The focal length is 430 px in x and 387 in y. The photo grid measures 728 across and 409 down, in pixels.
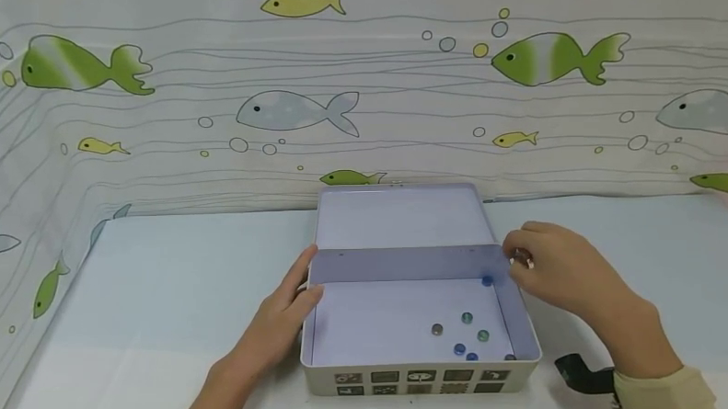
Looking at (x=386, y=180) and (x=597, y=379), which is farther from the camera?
(x=386, y=180)

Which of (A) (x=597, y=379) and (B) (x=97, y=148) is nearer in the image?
(A) (x=597, y=379)

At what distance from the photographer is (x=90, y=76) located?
535 millimetres

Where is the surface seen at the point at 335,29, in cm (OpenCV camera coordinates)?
(-3.3, -22.6, 53.3)

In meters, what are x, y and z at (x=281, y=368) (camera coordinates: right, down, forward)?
(-0.097, 0.213, 0.483)

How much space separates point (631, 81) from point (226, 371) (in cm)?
65.3

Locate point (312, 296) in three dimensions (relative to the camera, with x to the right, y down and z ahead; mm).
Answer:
(-56, 111, 458)

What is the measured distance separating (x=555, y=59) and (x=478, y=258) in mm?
298

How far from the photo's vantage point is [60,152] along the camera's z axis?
570 millimetres

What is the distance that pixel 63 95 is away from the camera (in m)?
0.55

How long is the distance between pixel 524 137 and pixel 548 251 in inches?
11.10

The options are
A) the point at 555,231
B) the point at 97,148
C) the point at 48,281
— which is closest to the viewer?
the point at 555,231

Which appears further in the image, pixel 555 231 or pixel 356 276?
pixel 356 276

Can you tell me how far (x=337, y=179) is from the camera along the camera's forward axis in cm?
69.0

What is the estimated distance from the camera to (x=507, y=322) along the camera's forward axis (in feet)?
1.74

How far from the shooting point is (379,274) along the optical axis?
56.5 cm

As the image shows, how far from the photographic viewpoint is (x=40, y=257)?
496 mm

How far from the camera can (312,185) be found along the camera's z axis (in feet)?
2.29

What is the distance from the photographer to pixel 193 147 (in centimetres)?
62.6

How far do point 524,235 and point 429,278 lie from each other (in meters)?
0.16

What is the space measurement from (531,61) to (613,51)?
0.11m

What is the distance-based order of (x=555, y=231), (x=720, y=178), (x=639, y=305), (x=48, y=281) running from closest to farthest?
(x=639, y=305)
(x=555, y=231)
(x=48, y=281)
(x=720, y=178)

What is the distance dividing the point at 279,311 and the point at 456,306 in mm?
228
